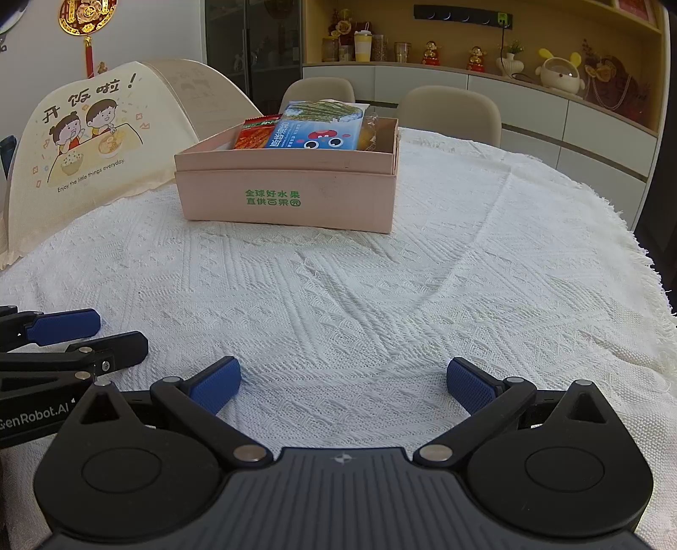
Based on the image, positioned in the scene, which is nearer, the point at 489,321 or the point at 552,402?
the point at 552,402

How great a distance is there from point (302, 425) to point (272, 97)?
1.895 m

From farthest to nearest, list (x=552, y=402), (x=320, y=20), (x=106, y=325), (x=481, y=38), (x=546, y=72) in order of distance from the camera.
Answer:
(x=320, y=20) → (x=481, y=38) → (x=546, y=72) → (x=106, y=325) → (x=552, y=402)

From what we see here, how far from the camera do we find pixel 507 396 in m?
0.077

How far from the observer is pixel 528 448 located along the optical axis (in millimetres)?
52

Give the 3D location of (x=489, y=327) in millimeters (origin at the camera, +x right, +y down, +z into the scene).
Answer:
(87, 25, 171)

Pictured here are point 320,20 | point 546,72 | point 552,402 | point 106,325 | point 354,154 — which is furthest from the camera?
point 320,20

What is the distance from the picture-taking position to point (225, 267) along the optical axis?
21.8 cm

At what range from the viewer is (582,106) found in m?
0.794

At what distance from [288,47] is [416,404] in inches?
73.85

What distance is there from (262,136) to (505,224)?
0.870 ft

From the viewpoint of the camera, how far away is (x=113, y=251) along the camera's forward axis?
243 mm

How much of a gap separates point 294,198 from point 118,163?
31.3cm

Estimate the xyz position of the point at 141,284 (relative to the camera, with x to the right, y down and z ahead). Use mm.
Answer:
(-151, -1, 203)

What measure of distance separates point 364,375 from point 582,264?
9.10 inches

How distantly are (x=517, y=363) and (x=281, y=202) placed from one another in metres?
0.212

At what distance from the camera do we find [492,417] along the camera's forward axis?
67mm

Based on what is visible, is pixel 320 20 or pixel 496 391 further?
pixel 320 20

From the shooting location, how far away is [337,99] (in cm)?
125.9

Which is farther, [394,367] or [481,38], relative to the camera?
[481,38]

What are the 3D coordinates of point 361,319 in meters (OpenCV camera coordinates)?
(0.011, 0.019, 0.178)

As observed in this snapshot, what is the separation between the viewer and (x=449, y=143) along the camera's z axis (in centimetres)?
52.4

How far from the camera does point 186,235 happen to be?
0.256m
